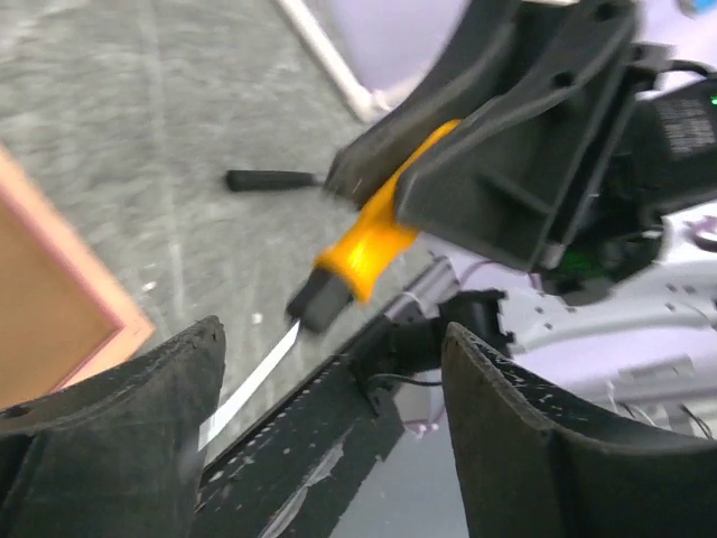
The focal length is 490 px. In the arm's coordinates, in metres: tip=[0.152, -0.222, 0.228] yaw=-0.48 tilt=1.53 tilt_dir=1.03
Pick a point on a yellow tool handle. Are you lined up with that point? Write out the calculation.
Yellow tool handle: at (376, 240)
Where the gripper would land if lowered vertically: (19, 434)
Offset right in the picture: about -0.018 m (as if seen from straight overhead; perspective puts the point's pixel right of the landing spot)
Offset up in the picture: about 0.010 m
Picture right, in the arm's axes = (cos(yaw), sin(yaw)) = (cos(-0.48), sin(-0.48)) = (0.887, -0.462)
Picture up, in the arm's axes = (-sin(yaw), cos(yaw)) = (0.462, 0.887)
Move = offset right * picture right + offset up * picture up = -0.018 * (0.887, -0.462) + 0.010 * (0.462, 0.887) = (-0.011, 0.017) m
Target = tip + move = (0.152, -0.222) + (-0.011, 0.017) = (0.141, -0.205) m
Distance to move = sqrt((-0.011)^2 + 0.017^2) = 0.02025 m
Lined up (within 0.02 m)? 0.02025 >= 0.02, so no
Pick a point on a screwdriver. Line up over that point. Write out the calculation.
Screwdriver: at (353, 262)
Where the gripper would land if lowered vertically: (19, 434)
Offset right in the picture: about -0.022 m (as if seen from straight overhead; perspective puts the point's pixel right of the landing spot)
Offset up in the picture: about 0.002 m
Picture right, in the arm's axes = (cos(yaw), sin(yaw)) = (cos(-0.48), sin(-0.48)) = (0.887, -0.462)
Picture up, in the arm's axes = (-sin(yaw), cos(yaw)) = (0.462, 0.887)
Move = offset right * picture right + offset up * picture up = -0.022 * (0.887, -0.462) + 0.002 * (0.462, 0.887) = (-0.019, 0.012) m
Target = tip + move = (0.152, -0.222) + (-0.019, 0.012) = (0.133, -0.210) m
Distance to move = sqrt((-0.019)^2 + 0.012^2) = 0.022 m
Lined up before the move (within 0.02 m)? 0.022 >= 0.02, so no
